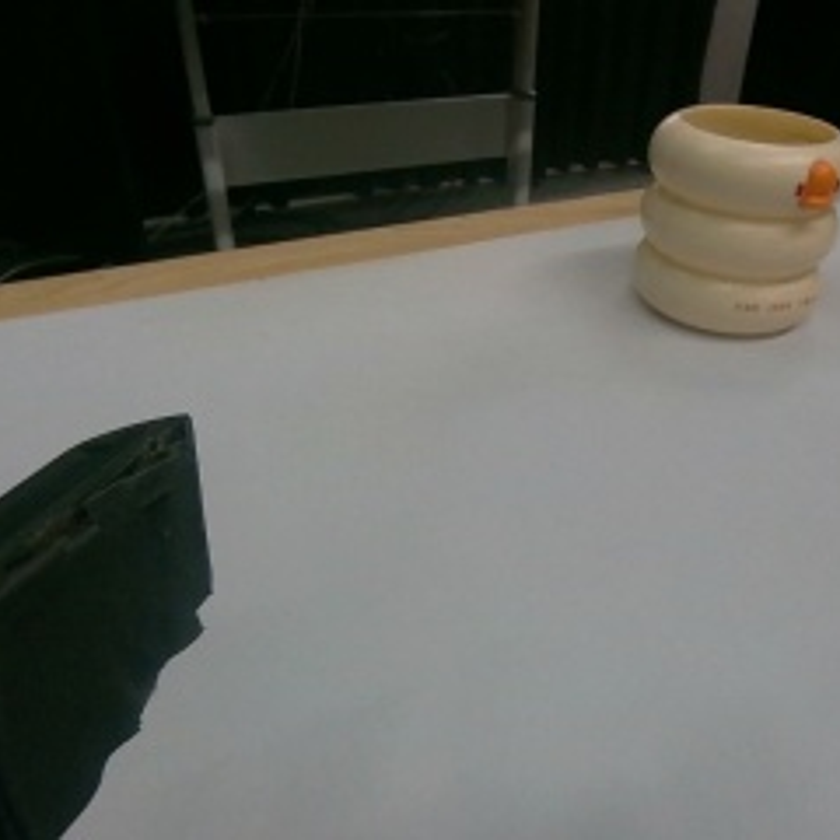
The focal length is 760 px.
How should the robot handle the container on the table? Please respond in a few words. Grip its sides gently, keeping it upright.
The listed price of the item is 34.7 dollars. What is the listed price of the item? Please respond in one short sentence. The listed price of the item is 34.7 dollars.
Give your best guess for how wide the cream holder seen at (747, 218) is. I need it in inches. 3.8
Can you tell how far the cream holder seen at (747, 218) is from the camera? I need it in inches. 14.3
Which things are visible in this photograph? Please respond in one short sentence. A cream ringed container with an orange detail, a pale-topped table with a wooden edge, a metal frame in the background and a dark gripper finger are visible.
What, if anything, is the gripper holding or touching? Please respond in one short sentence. The gripper does not appear to be holding or touching any object.
